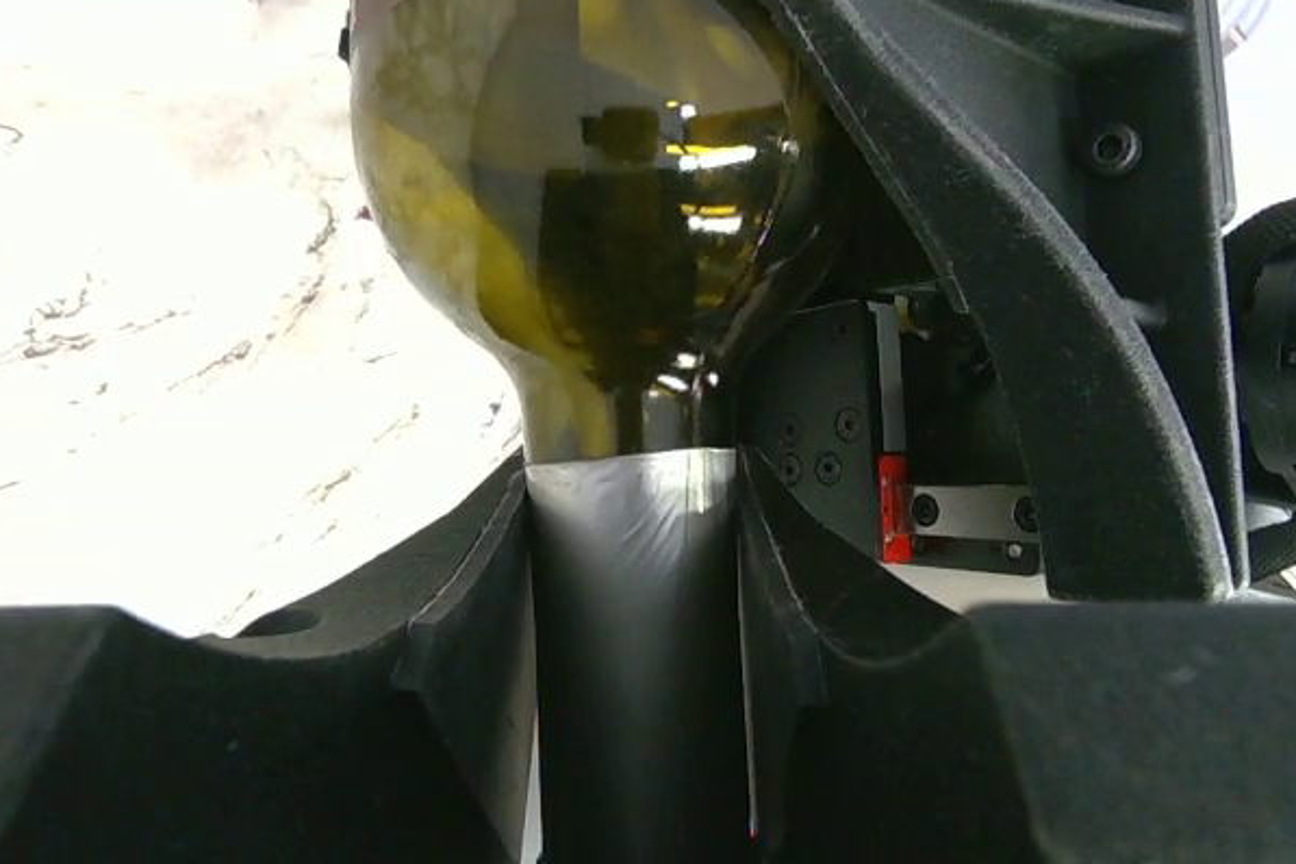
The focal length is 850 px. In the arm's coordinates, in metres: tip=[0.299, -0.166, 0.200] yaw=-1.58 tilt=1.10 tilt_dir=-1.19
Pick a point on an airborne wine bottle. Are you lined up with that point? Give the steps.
Airborne wine bottle: at (585, 116)
Where the gripper would land if lowered vertically: (53, 253)
Error right in the image ≈ -0.017 m, after correcting for the viewing angle (in raw pixels, the point is right of the landing spot)
Error up in the image ≈ 0.065 m
Image right, in the arm's axes = (cos(yaw), sin(yaw)) = (cos(-1.58), sin(-1.58)) = (-0.009, -1.000)
Image up, in the arm's axes = (-sin(yaw), cos(yaw)) = (1.000, -0.009)
Move = error right × image right + error up × image up = -0.017 × (-0.009, -1.000) + 0.065 × (1.000, -0.009) = (0.065, 0.016) m
New position = tip + move = (0.299, -0.166) + (0.065, 0.016) = (0.364, -0.150) m
Length of the move = √(0.065² + 0.016²) = 0.067 m
Lined up (within 0.02 m)? 0.067 ≥ 0.02, so no
